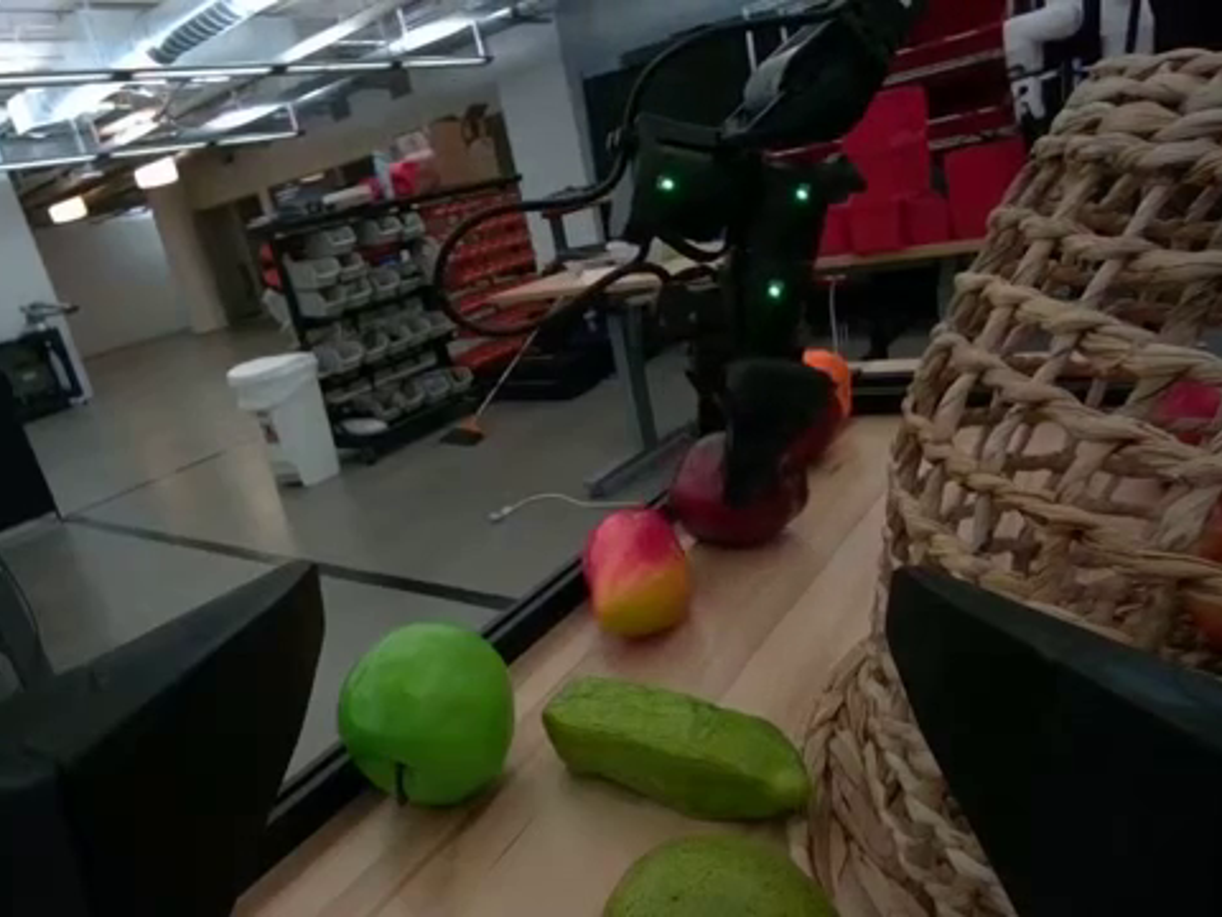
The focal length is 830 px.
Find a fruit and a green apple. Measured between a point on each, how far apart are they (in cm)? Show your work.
Fruit: pixel (698, 755), depth ≈ 33.8 cm
Green apple: pixel (426, 699), depth ≈ 37.1 cm
Difference across the image ≈ 11.8 cm
Depth difference = 37.1 − 33.8 = 3.3 cm
Distance = √(difference across the image² + depth difference²) = √(11.8² + 3.3²) = 12.3 cm
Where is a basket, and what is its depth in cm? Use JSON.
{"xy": [1157, 284], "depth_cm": 18.6}
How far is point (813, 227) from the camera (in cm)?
50.9
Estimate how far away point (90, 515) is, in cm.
419.3
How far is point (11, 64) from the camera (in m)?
4.843
